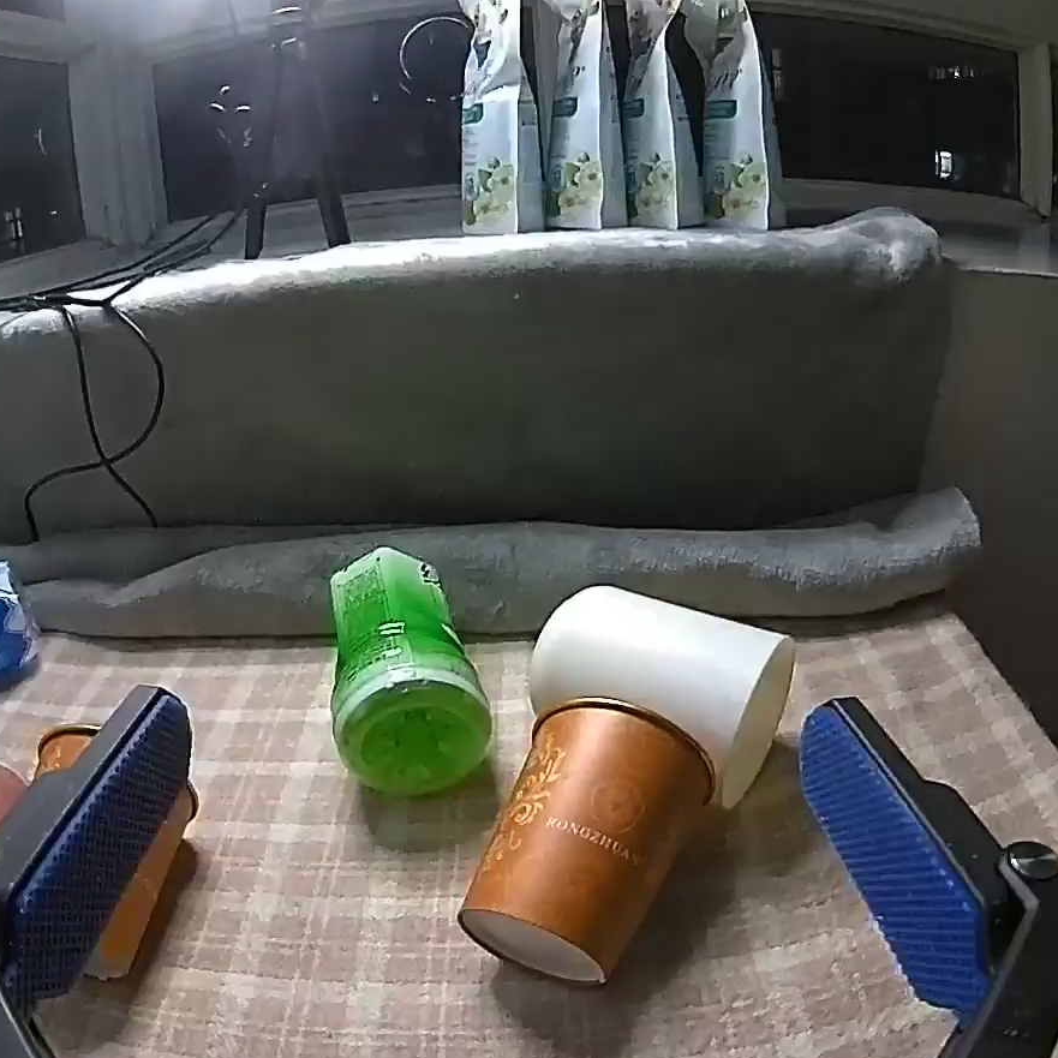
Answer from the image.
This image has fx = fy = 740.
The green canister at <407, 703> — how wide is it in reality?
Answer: Around 5.9 centimetres, I'd say.
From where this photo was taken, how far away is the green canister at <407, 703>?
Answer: Looks like 28.1 centimetres.
